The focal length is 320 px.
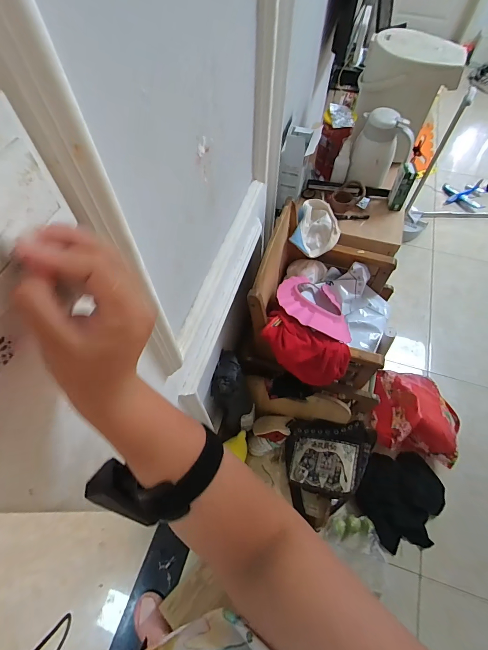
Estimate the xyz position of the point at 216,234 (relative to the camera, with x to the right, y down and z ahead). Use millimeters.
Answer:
(-47, -155, 549)

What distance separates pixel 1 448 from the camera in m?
0.225

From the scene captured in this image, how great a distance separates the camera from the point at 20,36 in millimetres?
149

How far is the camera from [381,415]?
4.237 feet

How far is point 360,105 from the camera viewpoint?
1.120 m

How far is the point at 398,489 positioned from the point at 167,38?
146.4cm

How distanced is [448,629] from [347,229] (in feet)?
4.427

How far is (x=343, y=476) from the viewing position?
0.932 metres

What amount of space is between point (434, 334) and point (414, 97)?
1.149 metres

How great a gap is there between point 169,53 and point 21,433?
1.364ft

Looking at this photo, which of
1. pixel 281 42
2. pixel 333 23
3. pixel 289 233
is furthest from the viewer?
pixel 333 23

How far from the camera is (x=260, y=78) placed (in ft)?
1.752

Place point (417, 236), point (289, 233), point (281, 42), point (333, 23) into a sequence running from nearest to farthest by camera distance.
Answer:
1. point (281, 42)
2. point (289, 233)
3. point (333, 23)
4. point (417, 236)

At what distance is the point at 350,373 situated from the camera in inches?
38.00

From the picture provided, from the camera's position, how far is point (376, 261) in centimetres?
97.0

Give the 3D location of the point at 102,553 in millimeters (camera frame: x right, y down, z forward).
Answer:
(-520, 839, 1171)

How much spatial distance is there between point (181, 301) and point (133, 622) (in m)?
1.183

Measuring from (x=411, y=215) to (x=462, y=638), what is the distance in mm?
2053

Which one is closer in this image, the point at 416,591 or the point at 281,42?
the point at 281,42

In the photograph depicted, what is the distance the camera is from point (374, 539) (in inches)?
43.95

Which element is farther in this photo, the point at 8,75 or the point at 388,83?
the point at 388,83

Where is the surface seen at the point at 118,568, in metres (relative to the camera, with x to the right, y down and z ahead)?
(-0.456, 0.884, 1.157)
